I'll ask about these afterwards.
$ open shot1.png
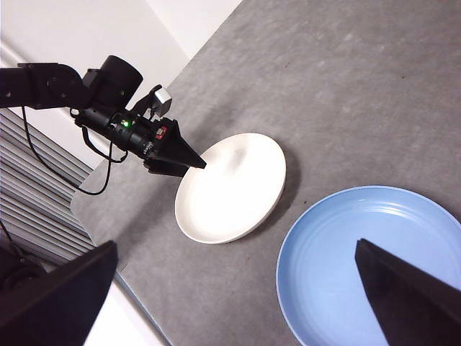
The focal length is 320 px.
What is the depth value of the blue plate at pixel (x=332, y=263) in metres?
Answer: 0.37 metres
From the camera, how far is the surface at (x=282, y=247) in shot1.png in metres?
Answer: 0.39 metres
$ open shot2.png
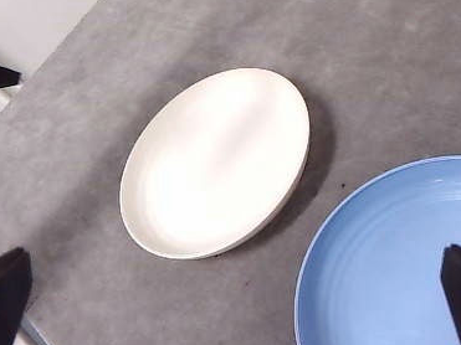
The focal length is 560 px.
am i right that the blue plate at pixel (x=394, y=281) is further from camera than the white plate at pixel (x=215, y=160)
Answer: no
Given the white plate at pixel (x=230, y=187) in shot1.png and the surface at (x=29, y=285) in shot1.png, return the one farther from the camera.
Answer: the white plate at pixel (x=230, y=187) in shot1.png
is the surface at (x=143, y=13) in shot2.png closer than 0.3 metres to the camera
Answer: no
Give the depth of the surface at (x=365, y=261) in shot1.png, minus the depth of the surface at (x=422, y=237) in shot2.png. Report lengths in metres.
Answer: -0.27 metres
